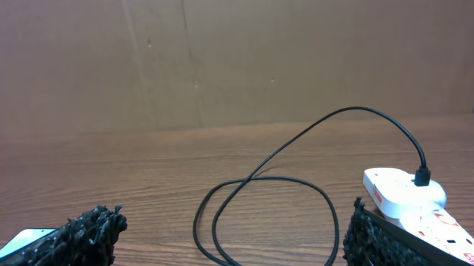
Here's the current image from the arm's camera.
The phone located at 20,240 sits 41 centimeters from the gripper's fingertips.
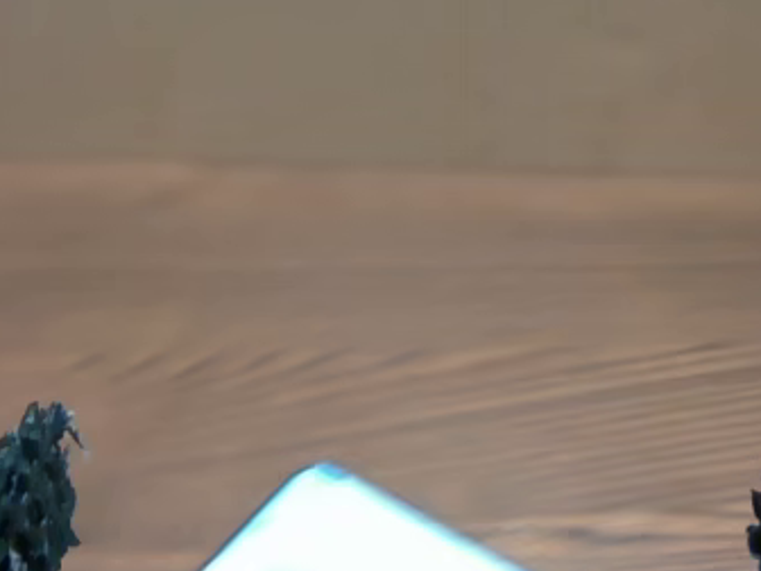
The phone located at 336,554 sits 22 centimeters from the gripper's fingertips.
